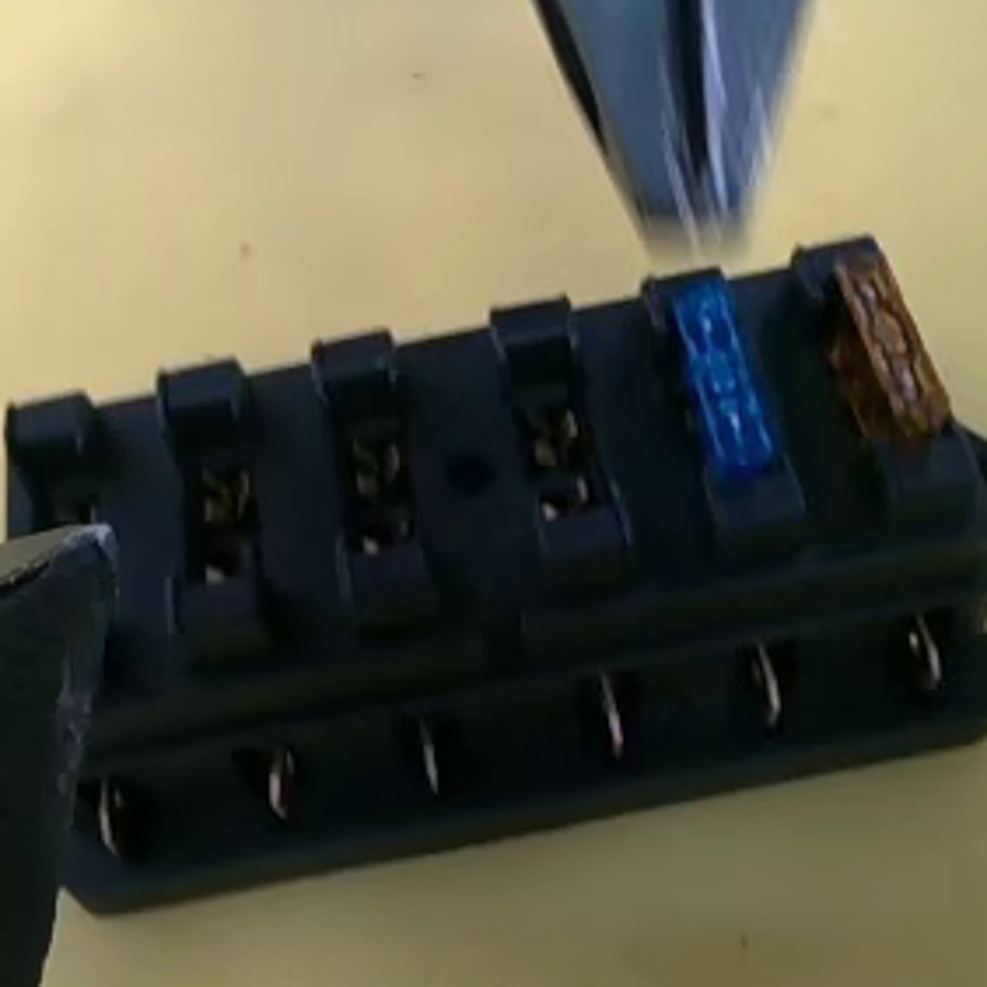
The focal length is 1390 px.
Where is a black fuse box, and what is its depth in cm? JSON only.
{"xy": [551, 568], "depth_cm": 11.7}
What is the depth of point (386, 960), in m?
0.13
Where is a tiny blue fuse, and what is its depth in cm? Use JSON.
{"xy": [715, 362], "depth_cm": 12.7}
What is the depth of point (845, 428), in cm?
12.7
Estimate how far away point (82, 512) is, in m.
0.13
